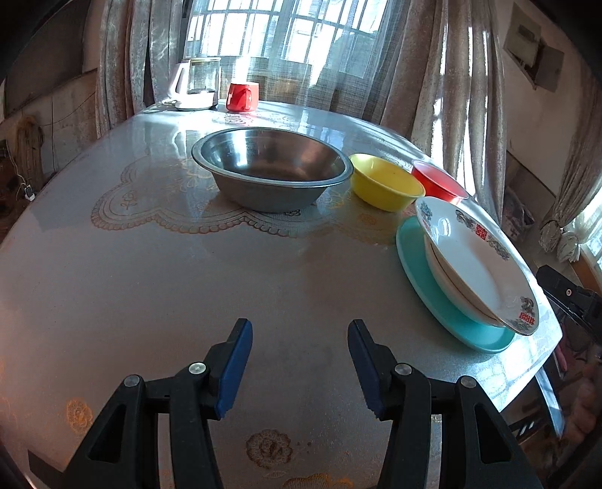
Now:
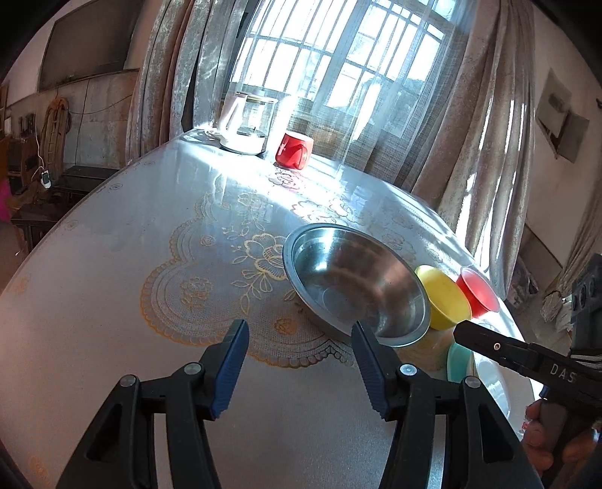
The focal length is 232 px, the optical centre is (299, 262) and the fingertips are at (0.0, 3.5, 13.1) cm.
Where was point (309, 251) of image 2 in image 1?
[227, 152]
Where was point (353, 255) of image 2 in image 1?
[270, 148]
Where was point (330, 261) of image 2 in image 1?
[250, 157]
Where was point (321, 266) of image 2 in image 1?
[241, 162]
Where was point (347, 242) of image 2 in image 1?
[261, 138]
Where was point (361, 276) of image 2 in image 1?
[280, 164]
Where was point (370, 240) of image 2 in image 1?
[281, 132]
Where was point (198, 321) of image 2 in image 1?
[131, 213]
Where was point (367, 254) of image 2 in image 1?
[282, 144]
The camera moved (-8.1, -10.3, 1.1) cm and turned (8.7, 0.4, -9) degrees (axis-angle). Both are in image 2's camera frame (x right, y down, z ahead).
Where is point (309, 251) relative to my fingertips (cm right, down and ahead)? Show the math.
In image 1: (227, 152)
Lens distortion: too large to triangulate
Depth by eye ≈ 26.3 cm
Right of the camera = (x - centre x) * depth / focal length = (309 - 299) * 26.3 / 232 = 1.1 cm
Down from the camera = (y - centre y) * depth / focal length = (251 - 262) * 26.3 / 232 = -1.2 cm
From the fingertips = (right, down, depth) - fingertips = (1.1, -1.2, 26.3) - (0.0, 3.5, 13.1) = (1.1, -4.7, 13.2) cm
Between the fingers? no
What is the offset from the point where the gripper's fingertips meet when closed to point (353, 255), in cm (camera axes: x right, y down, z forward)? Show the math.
In image 1: (270, 148)
Lens distortion: too large to triangulate
Depth by eye ≈ 29.2 cm
Right of the camera ≈ 7.0 cm
Down from the camera ≈ -0.9 cm
From the fingertips = (right, down, depth) - fingertips = (7.0, -0.9, 29.2) - (0.0, 3.5, 13.1) = (7.0, -4.4, 16.1) cm
Between the fingers? no
